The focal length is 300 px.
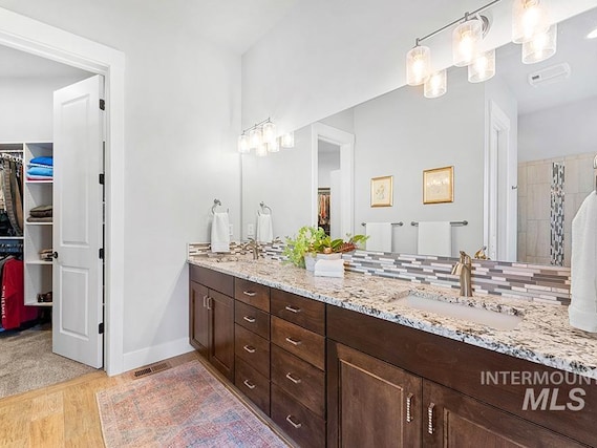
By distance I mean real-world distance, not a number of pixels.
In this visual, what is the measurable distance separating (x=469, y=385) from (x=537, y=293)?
644 millimetres

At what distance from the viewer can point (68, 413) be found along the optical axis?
1.90 m

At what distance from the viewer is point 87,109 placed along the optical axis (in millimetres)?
2476

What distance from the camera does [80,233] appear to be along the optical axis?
8.19 ft

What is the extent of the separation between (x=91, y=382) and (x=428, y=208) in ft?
8.67

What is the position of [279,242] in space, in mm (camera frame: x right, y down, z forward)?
(-166, 167, 2679)

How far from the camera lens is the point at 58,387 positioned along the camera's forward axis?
218cm

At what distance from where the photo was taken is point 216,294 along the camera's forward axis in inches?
89.0

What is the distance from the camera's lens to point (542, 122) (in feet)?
4.27

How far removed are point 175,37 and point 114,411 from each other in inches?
116

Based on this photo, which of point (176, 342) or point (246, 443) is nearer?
point (246, 443)

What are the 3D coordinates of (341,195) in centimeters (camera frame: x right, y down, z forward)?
(30, -20, 214)

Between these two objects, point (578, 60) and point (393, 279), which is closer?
point (578, 60)

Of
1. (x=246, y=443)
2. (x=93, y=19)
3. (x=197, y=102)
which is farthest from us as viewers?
(x=197, y=102)

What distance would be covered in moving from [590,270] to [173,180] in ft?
8.92

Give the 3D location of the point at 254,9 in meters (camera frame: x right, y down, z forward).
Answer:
(-0.37, -1.78, 2.52)

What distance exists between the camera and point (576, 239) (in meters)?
0.90

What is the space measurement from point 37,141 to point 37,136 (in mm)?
63

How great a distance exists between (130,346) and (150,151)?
1.62 meters

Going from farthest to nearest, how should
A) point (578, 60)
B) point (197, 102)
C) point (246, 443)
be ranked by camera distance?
point (197, 102)
point (246, 443)
point (578, 60)

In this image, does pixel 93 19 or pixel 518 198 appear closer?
pixel 518 198

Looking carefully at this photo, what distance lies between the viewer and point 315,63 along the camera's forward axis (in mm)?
2345

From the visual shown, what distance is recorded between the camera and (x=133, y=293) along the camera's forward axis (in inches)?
97.9
